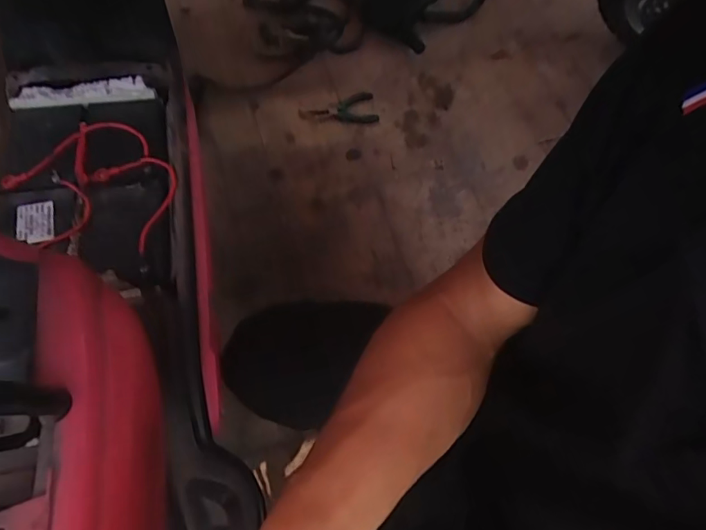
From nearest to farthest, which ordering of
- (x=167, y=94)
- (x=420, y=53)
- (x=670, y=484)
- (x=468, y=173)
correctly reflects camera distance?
(x=670, y=484) < (x=167, y=94) < (x=468, y=173) < (x=420, y=53)

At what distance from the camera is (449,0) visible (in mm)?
1174

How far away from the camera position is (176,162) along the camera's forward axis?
64.2 centimetres

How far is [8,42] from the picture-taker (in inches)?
24.59

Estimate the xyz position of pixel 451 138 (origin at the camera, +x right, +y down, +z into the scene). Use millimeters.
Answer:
(217, -278, 1084)

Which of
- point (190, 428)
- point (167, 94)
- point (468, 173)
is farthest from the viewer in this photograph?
point (468, 173)

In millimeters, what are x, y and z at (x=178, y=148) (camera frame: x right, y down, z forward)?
(-230, -153, 651)

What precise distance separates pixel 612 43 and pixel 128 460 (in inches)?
52.36

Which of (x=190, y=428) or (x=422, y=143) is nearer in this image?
(x=190, y=428)

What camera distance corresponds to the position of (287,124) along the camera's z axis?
104.8 cm

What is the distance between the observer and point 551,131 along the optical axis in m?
1.074

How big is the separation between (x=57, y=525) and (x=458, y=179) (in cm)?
90.9

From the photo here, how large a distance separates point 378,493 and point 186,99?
62.3 centimetres

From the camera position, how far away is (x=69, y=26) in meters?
0.634

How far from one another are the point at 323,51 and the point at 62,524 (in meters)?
1.043

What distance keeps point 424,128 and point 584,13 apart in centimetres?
56.9

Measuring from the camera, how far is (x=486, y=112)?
111.7 cm

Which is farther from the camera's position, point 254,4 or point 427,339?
point 254,4

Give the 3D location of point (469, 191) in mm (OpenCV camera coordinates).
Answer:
(241, -151, 1024)

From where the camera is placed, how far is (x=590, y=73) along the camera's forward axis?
1150 millimetres

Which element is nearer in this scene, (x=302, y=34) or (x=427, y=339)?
(x=427, y=339)

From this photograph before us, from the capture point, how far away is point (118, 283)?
55.5 cm

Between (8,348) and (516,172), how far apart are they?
949 mm
